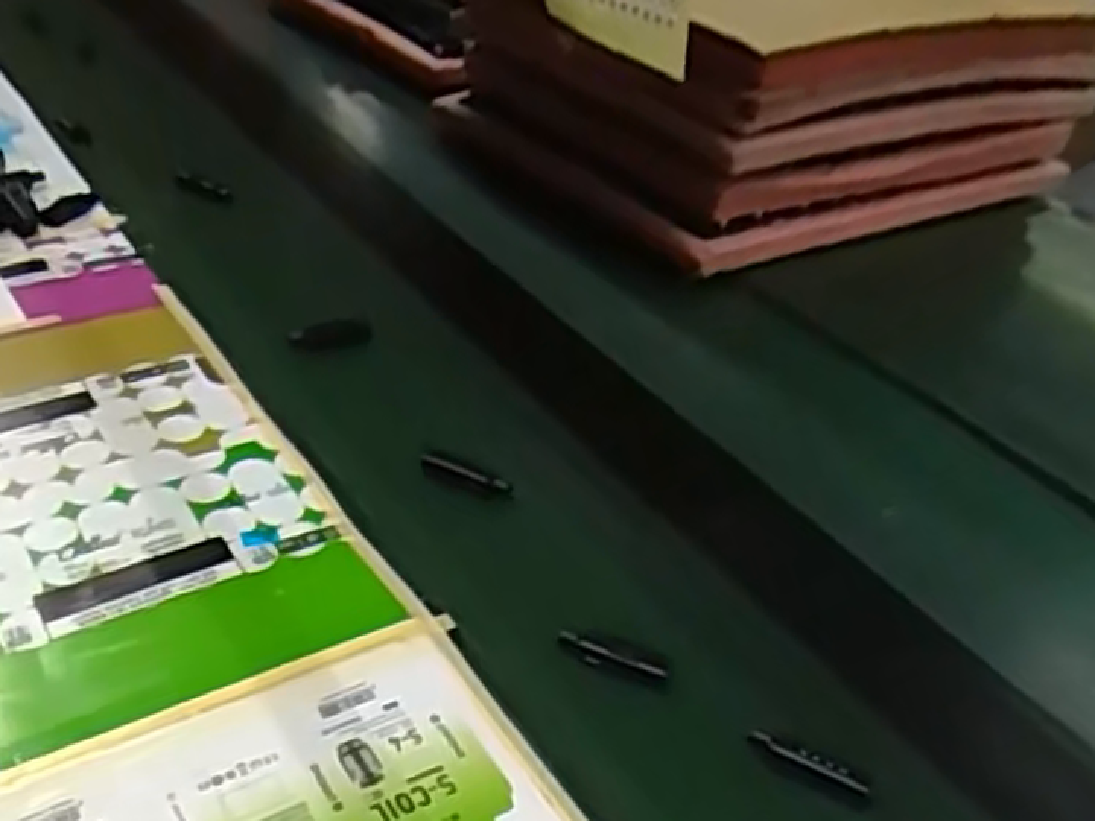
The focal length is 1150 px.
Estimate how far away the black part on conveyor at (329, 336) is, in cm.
77.7
